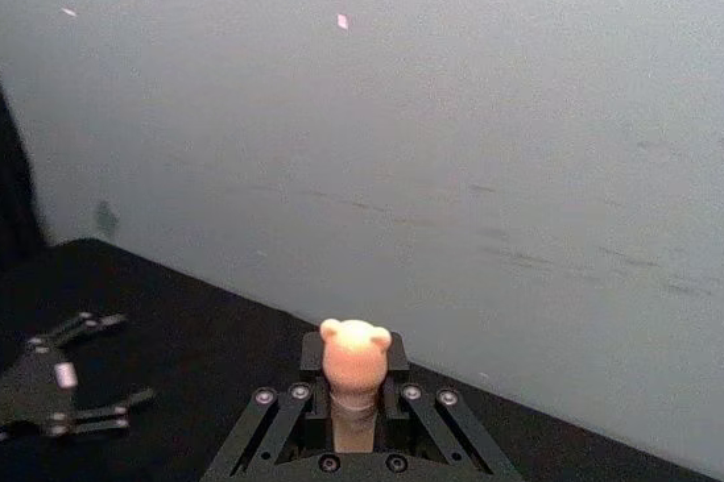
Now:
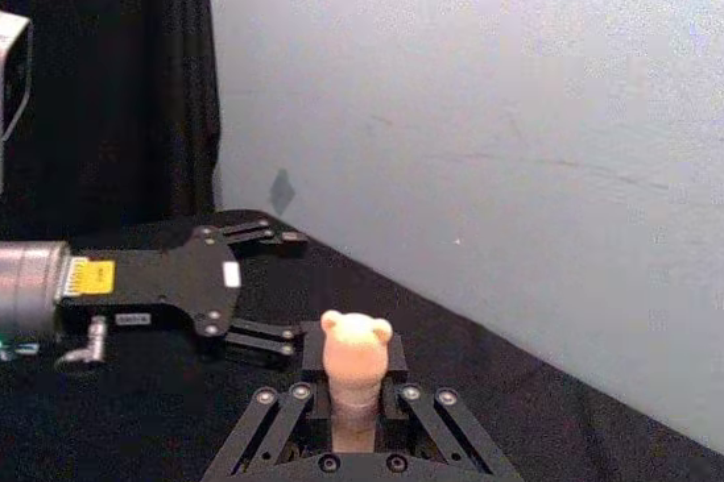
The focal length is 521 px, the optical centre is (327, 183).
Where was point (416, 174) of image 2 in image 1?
[218, 202]
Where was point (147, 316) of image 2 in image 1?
[1, 434]
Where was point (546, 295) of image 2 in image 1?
[330, 286]
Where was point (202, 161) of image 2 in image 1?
[18, 199]
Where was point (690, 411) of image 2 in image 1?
[426, 348]
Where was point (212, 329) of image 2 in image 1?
[60, 429]
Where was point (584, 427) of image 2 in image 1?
hidden
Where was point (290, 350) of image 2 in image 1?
[125, 423]
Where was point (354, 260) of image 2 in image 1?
[185, 274]
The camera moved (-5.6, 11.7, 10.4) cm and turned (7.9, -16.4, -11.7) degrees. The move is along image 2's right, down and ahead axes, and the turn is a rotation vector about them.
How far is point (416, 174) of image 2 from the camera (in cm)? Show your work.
In image 1: (218, 202)
Lens distortion: small
Corrected for the turn = (218, 202) rotated by (-7.9, 16.4, 11.7) degrees = (359, 266)
Parallax in y = 266 − 174 = 92 px
Pixels from centre = 266 − 183 = 83 px
Depth = (focal length × move down − pixels from centre × move ahead) ÷ parallax = (521 × 11.7 − 83 × 10.4) ÷ 92 = (6095.7 − 863.2) ÷ 92 = 5232.5 ÷ 92 = 56.9 cm
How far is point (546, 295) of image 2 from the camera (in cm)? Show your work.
In image 1: (330, 286)
Lens distortion: small
Corrected for the turn = (330, 286) rotated by (-7.9, 16.4, 11.7) degrees = (455, 383)
Parallax in x = 455 − 546 = -91 px
Pixels from centre = 455 − 327 = 128 px
Depth = (focal length × move right − pixels from centre × move ahead) ÷ parallax = (521 × (-5.6) − 128 × 10.4) ÷ (-91) = (-2917.6 − 1331.2) ÷ (-91) = -4248.8 ÷ (-91) = 46.7 cm
